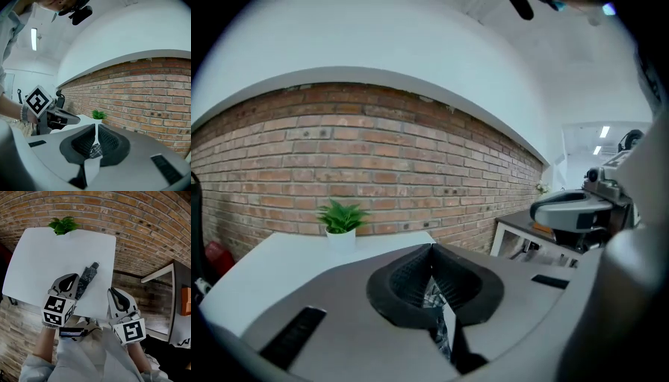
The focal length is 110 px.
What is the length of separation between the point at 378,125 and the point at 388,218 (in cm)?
44.1

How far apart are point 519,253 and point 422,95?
2.186m

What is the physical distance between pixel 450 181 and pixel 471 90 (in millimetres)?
523

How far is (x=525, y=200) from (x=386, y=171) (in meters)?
1.606

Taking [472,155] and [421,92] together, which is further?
[472,155]

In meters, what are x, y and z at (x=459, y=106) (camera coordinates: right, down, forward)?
(0.165, -0.469, 0.536)

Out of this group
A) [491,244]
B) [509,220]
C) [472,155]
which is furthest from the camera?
[491,244]

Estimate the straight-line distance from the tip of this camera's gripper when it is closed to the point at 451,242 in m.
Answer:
0.693

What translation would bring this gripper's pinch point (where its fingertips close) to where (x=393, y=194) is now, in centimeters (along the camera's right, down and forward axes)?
(-17.9, -3.6, 41.0)

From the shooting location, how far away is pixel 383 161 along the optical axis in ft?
1.571

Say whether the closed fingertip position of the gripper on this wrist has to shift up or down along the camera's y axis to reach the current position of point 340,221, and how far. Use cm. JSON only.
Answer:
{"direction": "down", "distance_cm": 5.3}

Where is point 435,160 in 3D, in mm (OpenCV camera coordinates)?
(30, -164, 590)

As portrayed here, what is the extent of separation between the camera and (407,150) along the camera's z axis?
1.698 feet

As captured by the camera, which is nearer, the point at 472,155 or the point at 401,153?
the point at 401,153

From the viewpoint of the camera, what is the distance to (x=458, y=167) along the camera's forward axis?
26.05 inches

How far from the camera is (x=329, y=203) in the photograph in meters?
0.402

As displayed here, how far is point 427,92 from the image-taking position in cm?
43.6

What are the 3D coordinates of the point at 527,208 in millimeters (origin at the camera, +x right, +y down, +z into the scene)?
(1391, 254, 1293)

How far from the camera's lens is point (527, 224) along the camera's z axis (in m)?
0.728

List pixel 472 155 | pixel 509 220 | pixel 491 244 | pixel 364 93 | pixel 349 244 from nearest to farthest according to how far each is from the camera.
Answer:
pixel 349 244 → pixel 364 93 → pixel 472 155 → pixel 509 220 → pixel 491 244

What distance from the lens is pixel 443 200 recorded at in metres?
0.643

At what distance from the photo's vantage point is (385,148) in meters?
0.475

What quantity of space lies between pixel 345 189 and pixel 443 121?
607 millimetres

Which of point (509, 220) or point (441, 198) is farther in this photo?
point (509, 220)

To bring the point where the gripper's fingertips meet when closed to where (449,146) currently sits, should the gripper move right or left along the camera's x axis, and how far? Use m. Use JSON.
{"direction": "right", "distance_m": 0.106}

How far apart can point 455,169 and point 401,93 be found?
0.508 meters

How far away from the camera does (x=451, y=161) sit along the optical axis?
0.636 m
